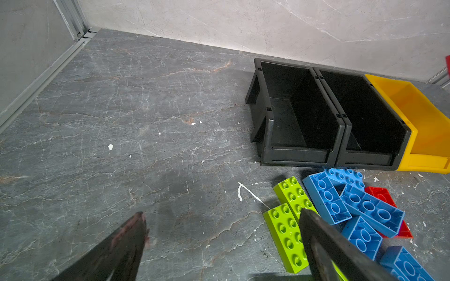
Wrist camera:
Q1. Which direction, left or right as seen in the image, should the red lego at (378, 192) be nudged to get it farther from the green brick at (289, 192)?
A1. Right.

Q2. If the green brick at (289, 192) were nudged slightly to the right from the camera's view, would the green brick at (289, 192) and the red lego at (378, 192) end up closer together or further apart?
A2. Closer together.

